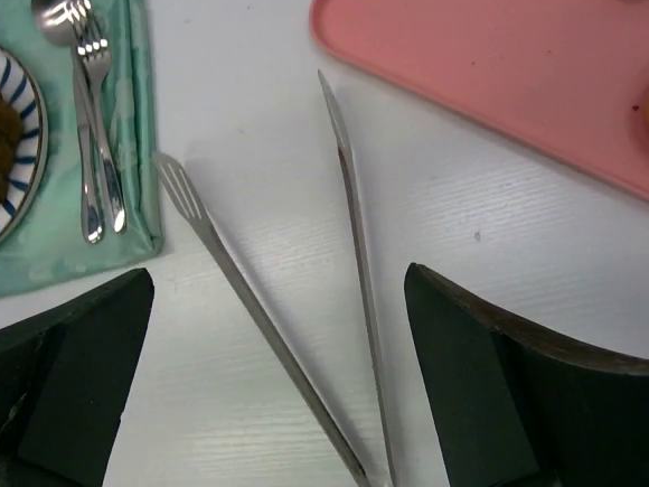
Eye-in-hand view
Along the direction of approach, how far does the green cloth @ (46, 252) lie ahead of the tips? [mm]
The green cloth @ (46, 252) is 126 mm ahead.

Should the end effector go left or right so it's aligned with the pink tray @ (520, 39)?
Right for the pink tray @ (520, 39).

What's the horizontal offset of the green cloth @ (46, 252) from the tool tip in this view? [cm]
Should be 19.1 cm to the left.

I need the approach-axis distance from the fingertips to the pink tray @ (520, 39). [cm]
Still 17.8 cm.

